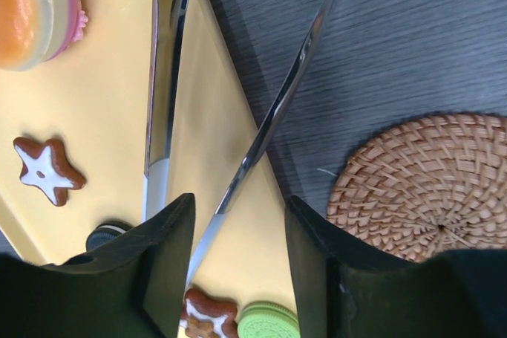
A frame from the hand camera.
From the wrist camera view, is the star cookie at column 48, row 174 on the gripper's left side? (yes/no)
yes

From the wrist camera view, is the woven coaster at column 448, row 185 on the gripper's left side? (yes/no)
no

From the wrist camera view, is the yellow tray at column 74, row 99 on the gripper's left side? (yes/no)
yes

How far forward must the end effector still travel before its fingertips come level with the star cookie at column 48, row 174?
about 1.6 in

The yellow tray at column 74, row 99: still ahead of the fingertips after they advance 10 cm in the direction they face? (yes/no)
no

